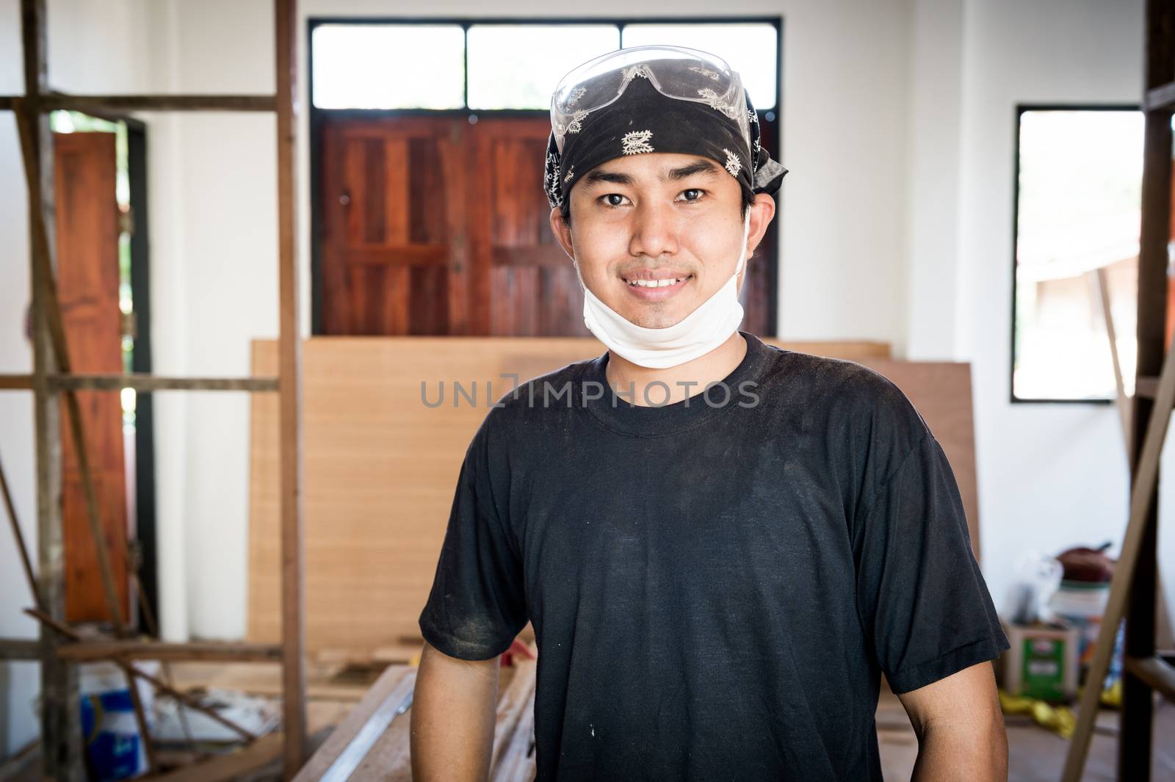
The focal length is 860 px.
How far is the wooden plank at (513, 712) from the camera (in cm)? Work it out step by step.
Edge pixels: (519, 662), (517, 781)
Physical span: about 23.3 cm
Span in the image = sqrt((519 - 517)^2 + (781 - 662)^2) = 119 px
Depth = focal length * physical span / span in the image = 860 * 23.3 / 119 = 168.4 cm
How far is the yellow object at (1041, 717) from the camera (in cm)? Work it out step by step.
Edge pixels: (1000, 705), (1075, 725)
Physical span: about 30.7 cm
Span in the image = sqrt((1075 - 1000)^2 + (725 - 705)^2) = 78 px
Depth = focal length * physical span / span in the image = 860 * 30.7 / 78 = 338.5 cm
